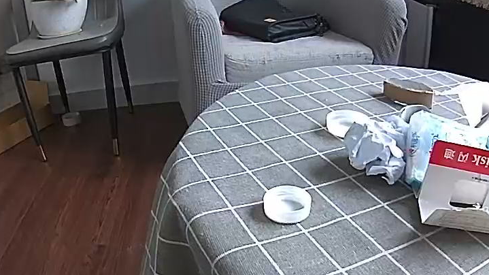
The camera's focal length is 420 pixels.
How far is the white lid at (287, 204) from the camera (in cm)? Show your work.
True size ≈ 3.4 cm
Endpoints: (262, 204), (311, 204)
Size in the image = 311 − 262 = 49 px
Depth = focal length × true size ÷ size in the image = 420 × 3.4 ÷ 49 = 29.1 cm
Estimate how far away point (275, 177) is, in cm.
31.2
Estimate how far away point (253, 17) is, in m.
1.364
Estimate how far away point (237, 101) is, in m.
0.444
